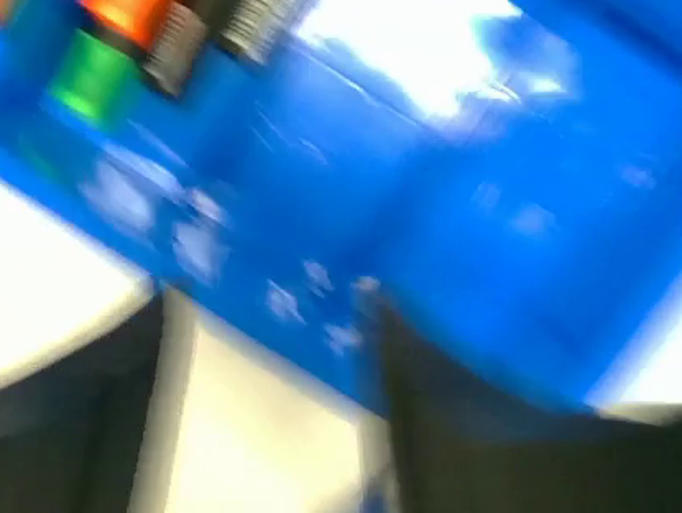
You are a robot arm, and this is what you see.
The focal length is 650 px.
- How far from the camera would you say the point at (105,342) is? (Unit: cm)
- 10.1 cm
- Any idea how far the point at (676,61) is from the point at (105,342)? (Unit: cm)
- 28.4 cm
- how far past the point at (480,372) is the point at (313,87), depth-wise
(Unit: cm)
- 19.7 cm
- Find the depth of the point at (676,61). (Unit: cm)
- 29.0 cm
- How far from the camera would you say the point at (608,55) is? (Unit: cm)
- 29.2 cm
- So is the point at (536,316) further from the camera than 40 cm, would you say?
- no
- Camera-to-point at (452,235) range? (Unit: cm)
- 30.8 cm
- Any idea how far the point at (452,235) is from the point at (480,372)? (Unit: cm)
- 21.8 cm
